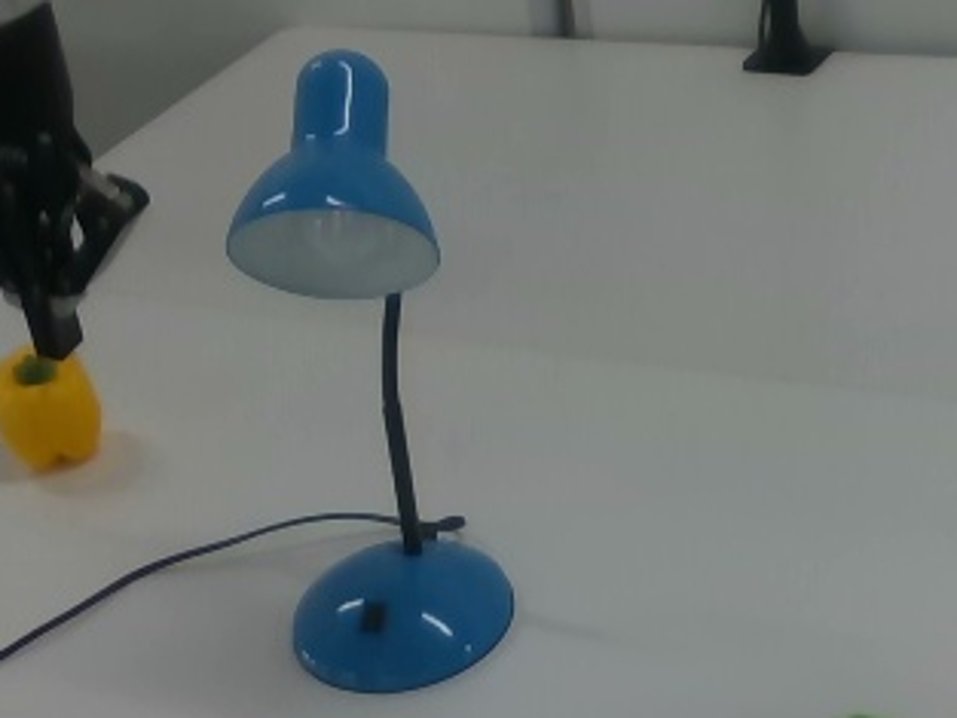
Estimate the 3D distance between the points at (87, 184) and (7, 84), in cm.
6.0
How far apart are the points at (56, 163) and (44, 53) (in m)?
0.05
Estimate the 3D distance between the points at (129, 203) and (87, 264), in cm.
3.7
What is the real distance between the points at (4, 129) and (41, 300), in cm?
10.4
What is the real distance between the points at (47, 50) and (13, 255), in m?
0.11
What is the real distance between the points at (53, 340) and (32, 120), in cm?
12.6
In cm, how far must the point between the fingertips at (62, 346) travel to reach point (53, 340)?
1.7
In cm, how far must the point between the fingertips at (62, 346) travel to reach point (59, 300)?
3.6
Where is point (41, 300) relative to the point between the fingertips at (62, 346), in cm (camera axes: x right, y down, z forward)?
-0.2, -2.0, -3.1
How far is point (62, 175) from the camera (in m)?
0.82
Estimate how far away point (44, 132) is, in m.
0.81
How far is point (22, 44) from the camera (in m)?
0.79
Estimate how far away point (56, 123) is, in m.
0.81
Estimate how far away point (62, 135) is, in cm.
81.9
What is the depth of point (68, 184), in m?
0.83
